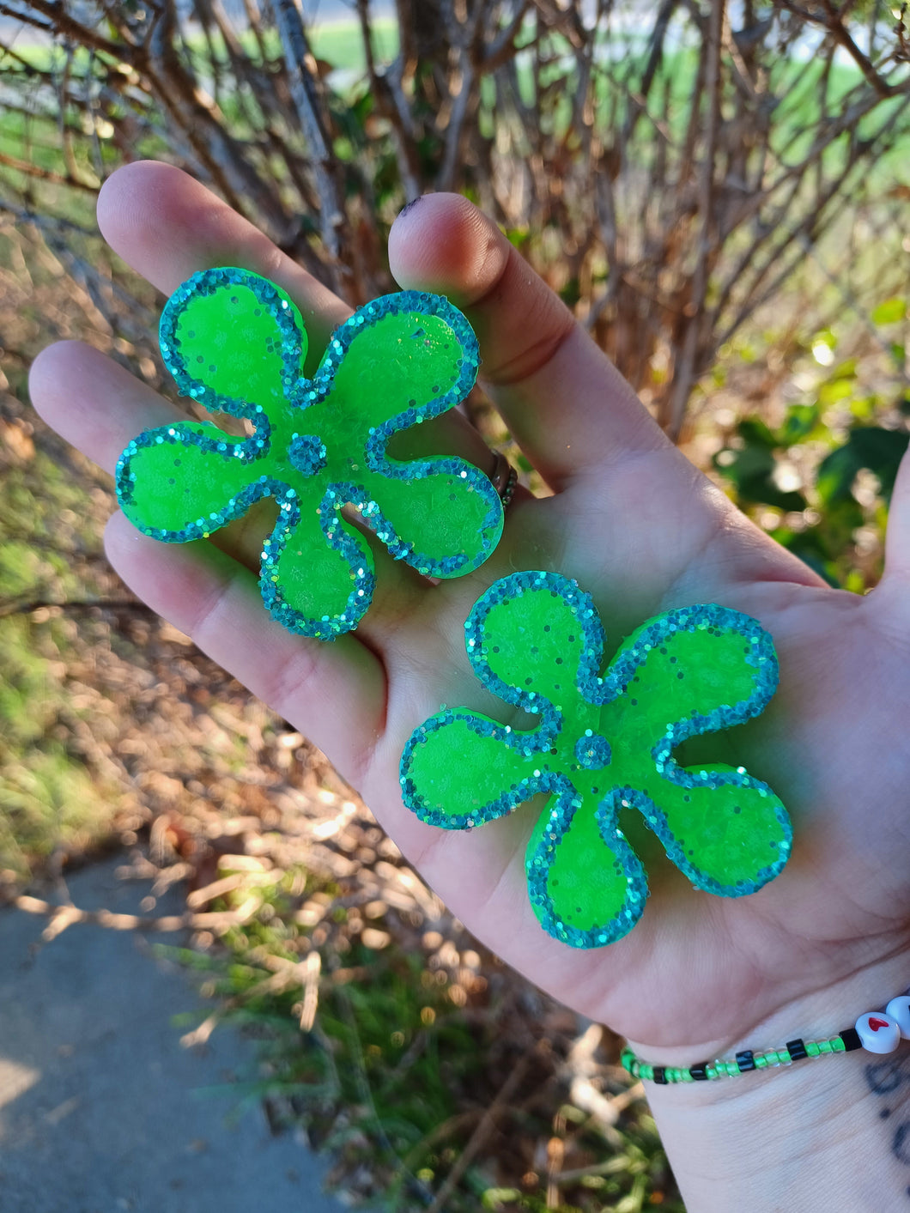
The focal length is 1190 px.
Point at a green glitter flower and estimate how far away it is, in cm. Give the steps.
Position in the image: (605, 751)
Opposite edges: (467, 652), (787, 846)
Size in pixels = sqrt((787 - 467)**2 + (846 - 652)**2) = 374 px
True size ~ 6.2 cm
Depth = focal length * true size / size in pixels = 1190 * 6.2 / 374 = 19.7 cm
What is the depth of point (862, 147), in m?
0.230
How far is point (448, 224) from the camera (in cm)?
18.6
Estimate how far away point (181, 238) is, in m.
0.201
